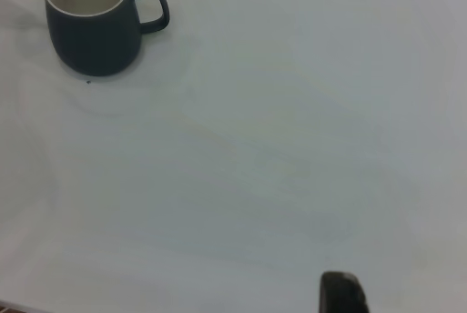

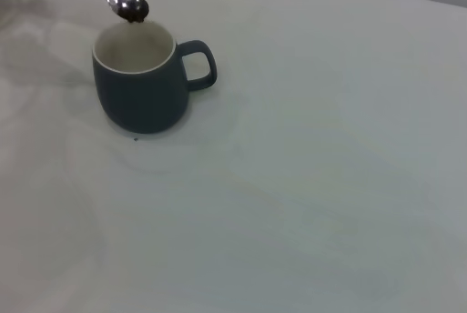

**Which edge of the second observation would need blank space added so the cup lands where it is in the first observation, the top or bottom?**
bottom

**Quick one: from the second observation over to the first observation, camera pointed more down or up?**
down

